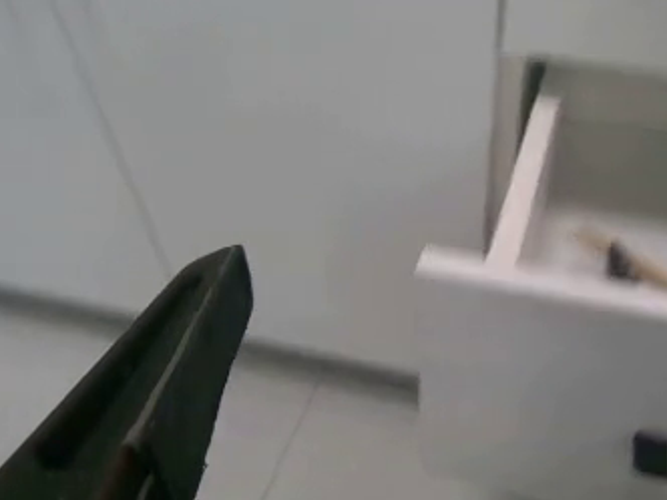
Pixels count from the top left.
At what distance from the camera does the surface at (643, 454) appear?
about 36.1 cm
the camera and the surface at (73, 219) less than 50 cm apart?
no
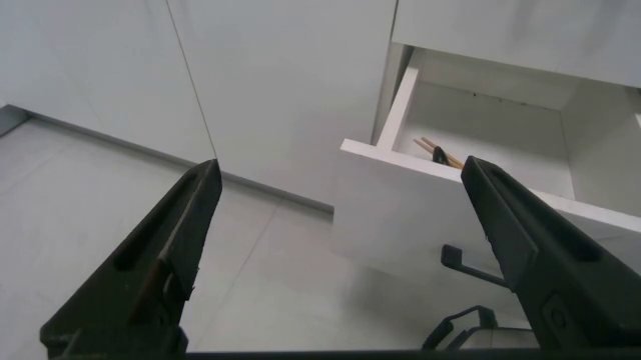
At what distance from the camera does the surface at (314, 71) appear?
about 56.4 cm
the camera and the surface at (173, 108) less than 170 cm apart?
yes
